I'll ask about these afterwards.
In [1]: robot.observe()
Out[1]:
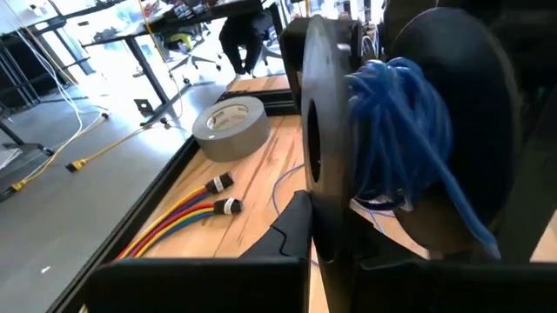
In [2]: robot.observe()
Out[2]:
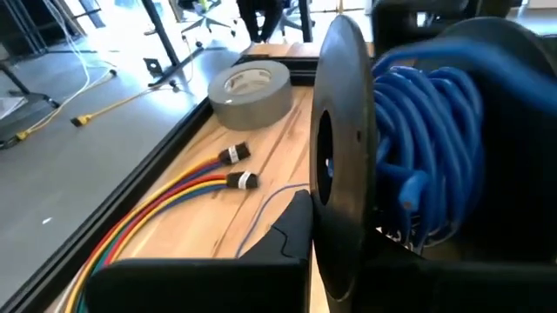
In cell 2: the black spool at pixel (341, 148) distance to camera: 74 millimeters.
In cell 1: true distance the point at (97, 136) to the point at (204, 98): 1100 millimeters.
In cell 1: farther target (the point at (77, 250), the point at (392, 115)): The point at (77, 250).
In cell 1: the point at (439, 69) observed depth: 96 millimeters.
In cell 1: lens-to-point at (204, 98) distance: 2853 millimeters.
